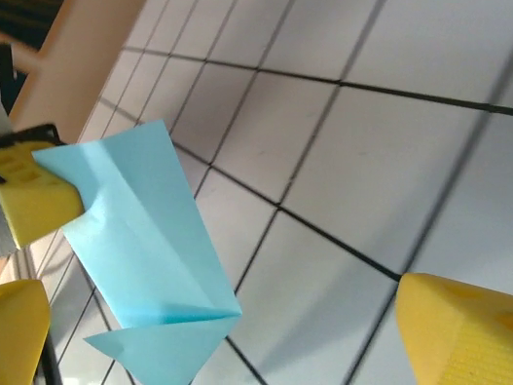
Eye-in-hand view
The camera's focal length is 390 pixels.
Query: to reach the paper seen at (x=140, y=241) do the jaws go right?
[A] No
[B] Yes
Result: A
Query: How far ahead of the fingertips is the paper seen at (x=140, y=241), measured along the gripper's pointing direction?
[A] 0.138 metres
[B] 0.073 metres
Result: B
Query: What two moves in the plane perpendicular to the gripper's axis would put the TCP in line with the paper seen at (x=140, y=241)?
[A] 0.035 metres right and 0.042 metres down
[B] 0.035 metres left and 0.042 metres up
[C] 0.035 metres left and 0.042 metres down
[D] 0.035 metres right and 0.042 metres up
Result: C
